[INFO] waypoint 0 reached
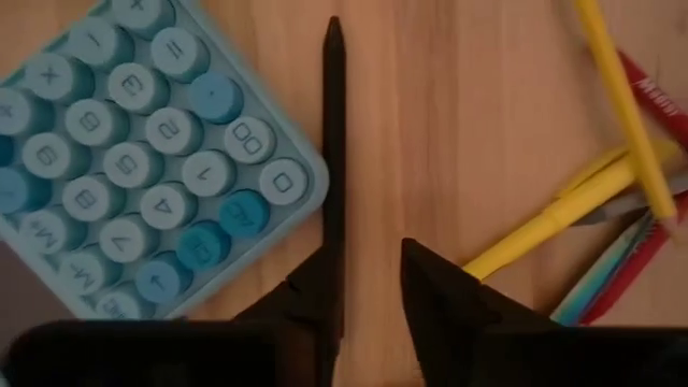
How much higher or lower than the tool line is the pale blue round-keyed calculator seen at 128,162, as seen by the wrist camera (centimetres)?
The gripper-frame vertical offset from the gripper line to the pale blue round-keyed calculator seen at 128,162 comes out to 2.5 centimetres up.
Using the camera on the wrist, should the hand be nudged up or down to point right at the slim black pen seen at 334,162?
The gripper, to aim squarely at the slim black pen seen at 334,162, must move in the image up.
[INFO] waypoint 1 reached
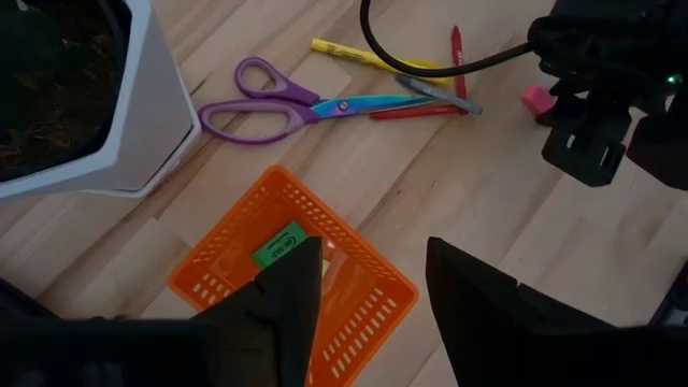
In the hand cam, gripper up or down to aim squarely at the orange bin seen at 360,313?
From the wrist cam's viewpoint, getting the tool on the orange bin seen at 360,313 means going down.
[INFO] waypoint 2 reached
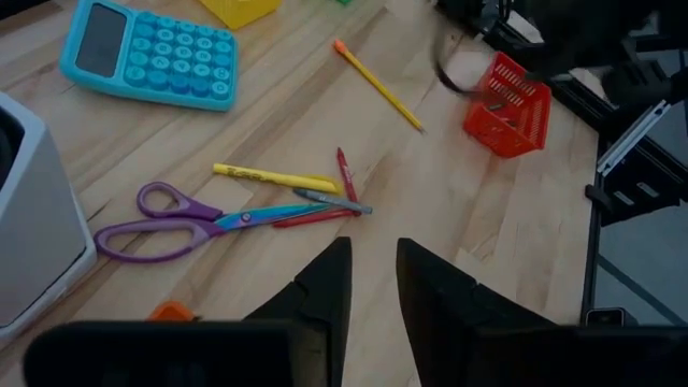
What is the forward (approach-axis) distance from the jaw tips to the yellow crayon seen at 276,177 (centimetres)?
The fingertips would draw level with the yellow crayon seen at 276,177 after a forward move of 25.3 centimetres.
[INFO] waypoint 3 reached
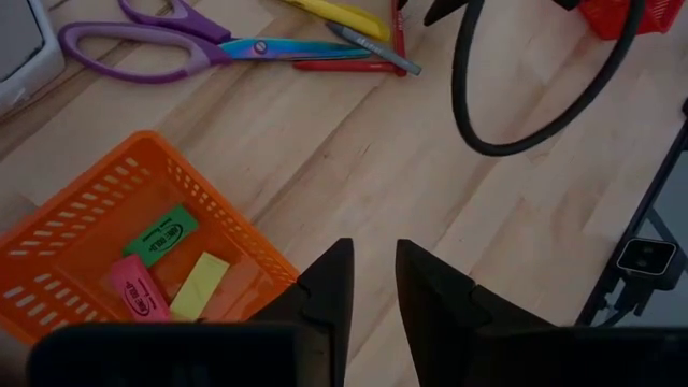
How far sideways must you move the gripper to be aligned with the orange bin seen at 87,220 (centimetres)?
Compared with the fingertips, the orange bin seen at 87,220 sits off to the side by 16.8 centimetres to the left.
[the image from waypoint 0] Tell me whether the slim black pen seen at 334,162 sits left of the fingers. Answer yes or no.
Yes.
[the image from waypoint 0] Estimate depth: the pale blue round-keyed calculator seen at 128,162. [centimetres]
Seen from the camera, the pale blue round-keyed calculator seen at 128,162 lies at a depth of 12.3 centimetres.
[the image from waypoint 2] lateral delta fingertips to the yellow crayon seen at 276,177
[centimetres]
The arm's lateral step to align the jaws with the yellow crayon seen at 276,177 is 8.5 centimetres to the left.
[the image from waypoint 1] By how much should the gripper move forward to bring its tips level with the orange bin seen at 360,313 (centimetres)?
Ignoring sideways offset, the orange bin seen at 360,313 is ahead of the fingertips along the gripper's pointing direction by 15.4 centimetres.
